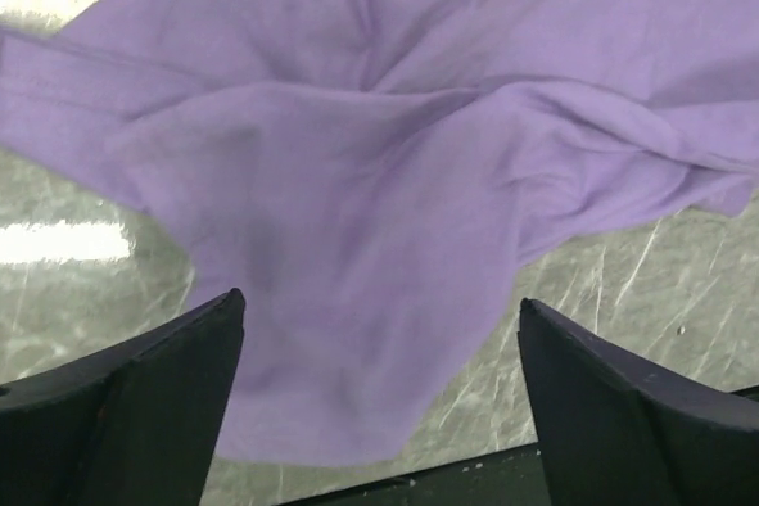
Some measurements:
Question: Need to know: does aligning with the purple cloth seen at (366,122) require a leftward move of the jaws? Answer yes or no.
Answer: Yes.

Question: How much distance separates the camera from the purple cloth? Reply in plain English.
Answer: The z-distance from the camera to the purple cloth is 25.3 cm.

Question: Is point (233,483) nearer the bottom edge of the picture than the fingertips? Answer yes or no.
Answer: Yes.

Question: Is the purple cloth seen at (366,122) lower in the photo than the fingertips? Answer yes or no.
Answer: No.

